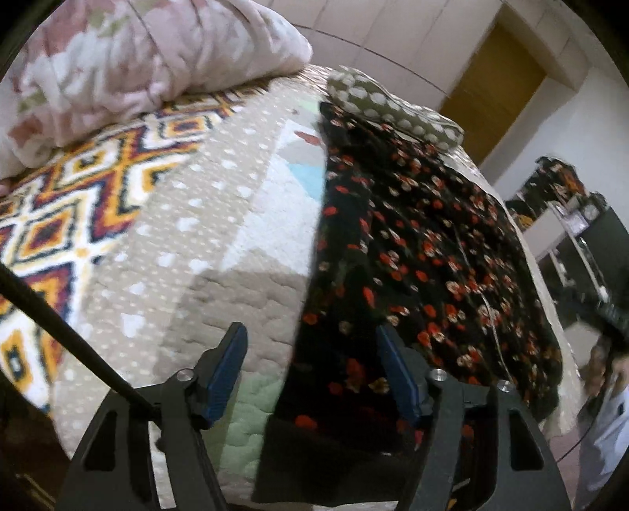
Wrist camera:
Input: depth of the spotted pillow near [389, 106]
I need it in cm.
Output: 47.9 cm
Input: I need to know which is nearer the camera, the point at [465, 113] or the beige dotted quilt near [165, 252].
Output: The beige dotted quilt near [165, 252]
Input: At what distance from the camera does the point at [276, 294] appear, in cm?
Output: 16.9 cm
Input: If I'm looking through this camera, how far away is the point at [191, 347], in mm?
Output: 122 mm
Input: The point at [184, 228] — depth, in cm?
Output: 17.1 cm
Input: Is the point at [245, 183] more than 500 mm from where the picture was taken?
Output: No
